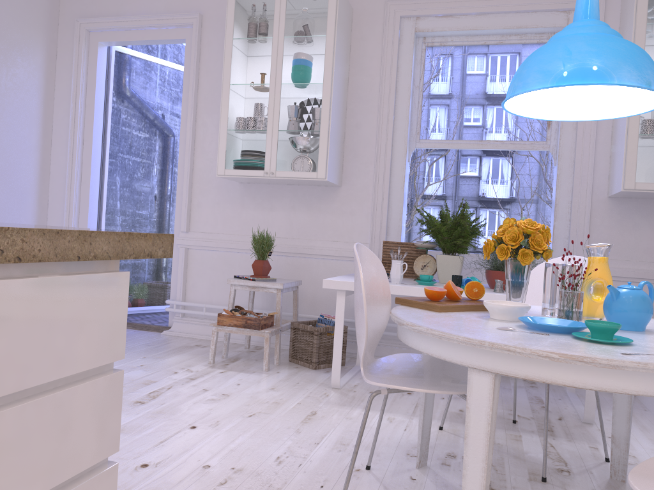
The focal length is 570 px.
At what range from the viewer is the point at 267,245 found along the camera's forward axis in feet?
12.5

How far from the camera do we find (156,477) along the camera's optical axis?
1.93 metres

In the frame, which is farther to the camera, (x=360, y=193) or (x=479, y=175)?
(x=479, y=175)

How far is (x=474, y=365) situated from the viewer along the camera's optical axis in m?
1.41

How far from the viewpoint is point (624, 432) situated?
214 centimetres

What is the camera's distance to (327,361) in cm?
371

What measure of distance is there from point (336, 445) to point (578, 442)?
1.12 metres

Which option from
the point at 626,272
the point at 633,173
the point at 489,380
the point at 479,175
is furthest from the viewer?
the point at 479,175

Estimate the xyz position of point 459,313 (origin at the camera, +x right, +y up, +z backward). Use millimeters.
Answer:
(441, -229, -1887)

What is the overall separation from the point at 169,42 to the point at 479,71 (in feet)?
8.28

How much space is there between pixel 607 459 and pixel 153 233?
85.9 inches

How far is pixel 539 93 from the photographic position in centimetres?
236

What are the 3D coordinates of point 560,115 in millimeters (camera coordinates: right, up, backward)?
(987, 547, -2394)

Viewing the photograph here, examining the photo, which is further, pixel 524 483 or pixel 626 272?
pixel 626 272

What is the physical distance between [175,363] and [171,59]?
3.90 meters

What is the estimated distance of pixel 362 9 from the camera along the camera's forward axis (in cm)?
414

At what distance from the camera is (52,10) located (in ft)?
15.7

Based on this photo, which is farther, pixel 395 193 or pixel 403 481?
pixel 395 193

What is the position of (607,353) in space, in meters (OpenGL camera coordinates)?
(0.65, -0.25, -1.31)

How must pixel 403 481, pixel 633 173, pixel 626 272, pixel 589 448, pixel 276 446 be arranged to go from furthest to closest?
pixel 626 272, pixel 633 173, pixel 589 448, pixel 276 446, pixel 403 481

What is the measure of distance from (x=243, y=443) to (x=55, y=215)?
3.42 m

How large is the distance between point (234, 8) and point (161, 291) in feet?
9.17

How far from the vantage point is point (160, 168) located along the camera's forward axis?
5.45m
